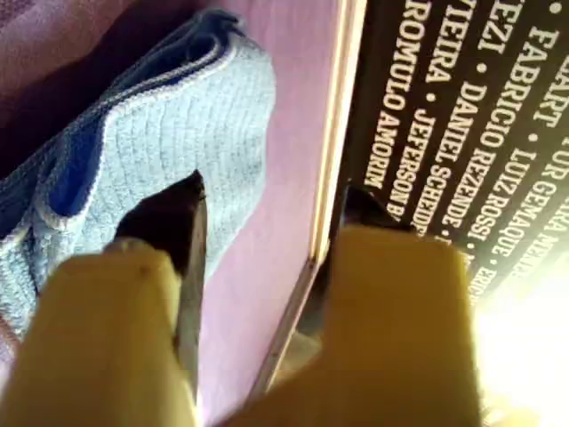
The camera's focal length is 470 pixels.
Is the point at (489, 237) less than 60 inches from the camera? yes
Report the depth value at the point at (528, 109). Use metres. Close to 0.53 metres.
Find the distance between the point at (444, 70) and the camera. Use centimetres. The camera is 54 centimetres from the point at (444, 70).
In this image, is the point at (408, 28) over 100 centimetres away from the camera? no
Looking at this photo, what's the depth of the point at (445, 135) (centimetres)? It's 60 centimetres away.
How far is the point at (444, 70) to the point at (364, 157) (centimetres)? 18 centimetres
